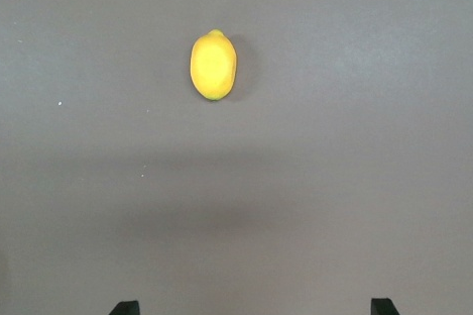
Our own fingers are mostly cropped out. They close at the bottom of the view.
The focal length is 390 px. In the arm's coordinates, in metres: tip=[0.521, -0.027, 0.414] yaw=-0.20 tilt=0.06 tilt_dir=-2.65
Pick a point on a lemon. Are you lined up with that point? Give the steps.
Lemon: at (213, 61)
Going straight down, the gripper lands at: (285, 161)
Gap right in the picture ≈ -0.089 m
Gap up in the picture ≈ 0.138 m
Picture right, in the arm's axes = (cos(yaw), sin(yaw)) = (cos(-0.20), sin(-0.20)) = (0.980, -0.199)
Picture up, in the arm's axes = (-sin(yaw), cos(yaw)) = (0.199, 0.980)
Move = gap right * picture right + gap up * picture up = -0.089 * (0.980, -0.199) + 0.138 * (0.199, 0.980) = (-0.060, 0.153) m
New position = tip + move = (0.521, -0.027) + (-0.060, 0.153) = (0.461, 0.126) m
Length of the move = sqrt((-0.060)^2 + 0.153^2) = 0.164 m
Lined up (within 0.02 m)? 0.164 >= 0.02, so no
